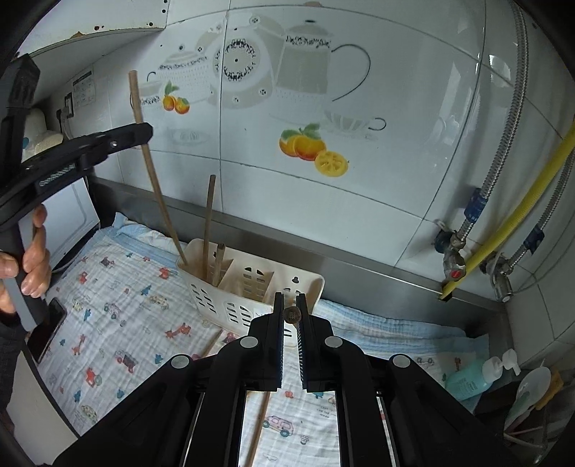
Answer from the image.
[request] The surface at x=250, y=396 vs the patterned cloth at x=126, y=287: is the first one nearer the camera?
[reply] yes
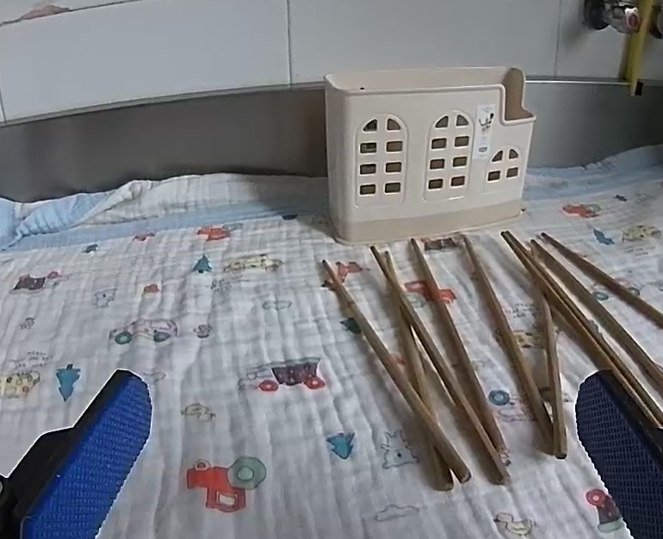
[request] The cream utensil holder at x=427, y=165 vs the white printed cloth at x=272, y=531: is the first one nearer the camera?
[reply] no
